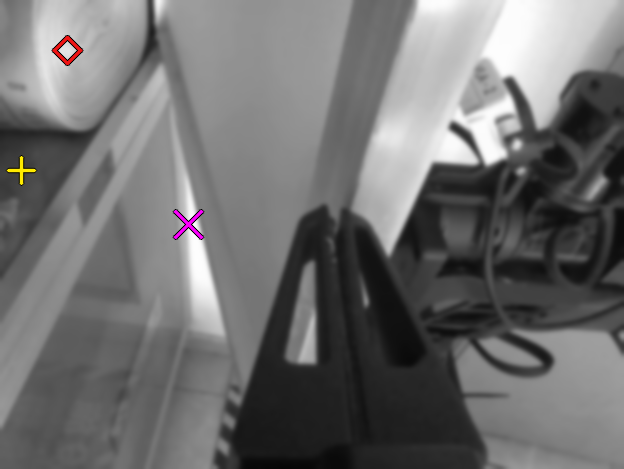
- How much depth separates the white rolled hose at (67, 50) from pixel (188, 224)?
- Approximately 49.5 centimetres.
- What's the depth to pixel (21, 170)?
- Depth: 46.4 centimetres.
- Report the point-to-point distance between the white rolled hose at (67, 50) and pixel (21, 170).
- I get 12.9 centimetres.
